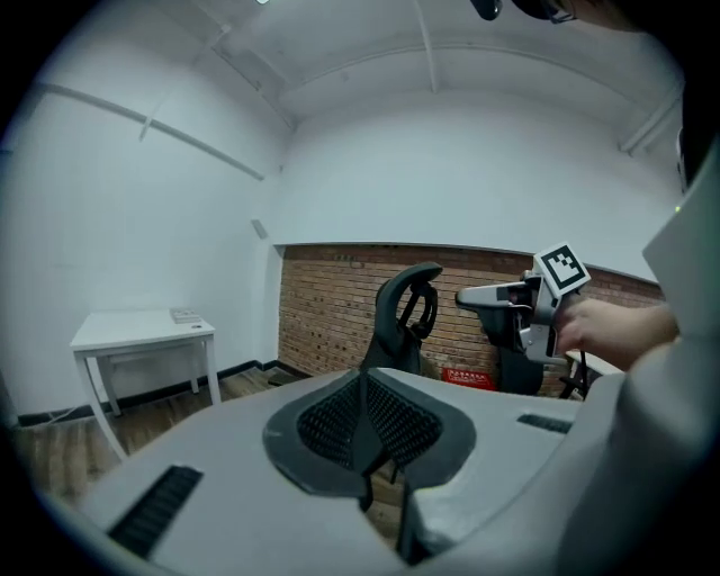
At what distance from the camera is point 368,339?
1.432 m

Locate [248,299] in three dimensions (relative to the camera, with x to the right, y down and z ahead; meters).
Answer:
(-1.223, 0.141, 1.634)

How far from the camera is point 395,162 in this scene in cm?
122.8

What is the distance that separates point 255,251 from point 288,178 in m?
0.906

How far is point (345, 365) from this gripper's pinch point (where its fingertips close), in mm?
1565

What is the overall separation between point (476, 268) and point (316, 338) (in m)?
1.542

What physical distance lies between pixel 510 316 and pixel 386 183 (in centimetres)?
137.4

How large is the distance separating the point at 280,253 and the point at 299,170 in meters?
0.957

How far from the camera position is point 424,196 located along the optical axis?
115.1 cm

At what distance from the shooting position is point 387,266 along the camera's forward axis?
1387 mm

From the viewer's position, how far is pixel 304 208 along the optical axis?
1.554 metres

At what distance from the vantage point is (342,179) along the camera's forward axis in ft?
4.603

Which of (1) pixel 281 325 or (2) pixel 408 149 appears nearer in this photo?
(2) pixel 408 149

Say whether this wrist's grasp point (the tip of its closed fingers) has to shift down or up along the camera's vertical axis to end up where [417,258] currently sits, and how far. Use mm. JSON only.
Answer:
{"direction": "up", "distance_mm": 279}

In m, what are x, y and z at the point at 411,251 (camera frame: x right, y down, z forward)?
(0.392, -0.282, 1.319)

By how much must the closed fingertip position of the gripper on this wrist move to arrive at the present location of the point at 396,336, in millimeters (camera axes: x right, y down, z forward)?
(46, 25, 148)

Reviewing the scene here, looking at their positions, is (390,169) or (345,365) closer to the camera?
(390,169)

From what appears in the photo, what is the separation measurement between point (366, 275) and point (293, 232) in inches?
33.95

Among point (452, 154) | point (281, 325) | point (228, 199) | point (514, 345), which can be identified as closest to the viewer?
point (514, 345)

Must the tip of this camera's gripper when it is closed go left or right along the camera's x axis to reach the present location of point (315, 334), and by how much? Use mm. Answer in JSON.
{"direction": "left", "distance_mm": 471}

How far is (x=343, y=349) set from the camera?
152.0cm

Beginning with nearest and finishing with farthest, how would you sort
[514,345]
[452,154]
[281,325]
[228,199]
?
[514,345] < [452,154] < [228,199] < [281,325]

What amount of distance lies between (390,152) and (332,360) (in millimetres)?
1979

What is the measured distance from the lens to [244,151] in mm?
1232

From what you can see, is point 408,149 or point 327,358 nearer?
point 408,149

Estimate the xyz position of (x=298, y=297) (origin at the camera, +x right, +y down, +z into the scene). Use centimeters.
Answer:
(-66.3, 11.4, 172.4)

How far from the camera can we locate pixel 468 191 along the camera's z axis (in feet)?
3.390
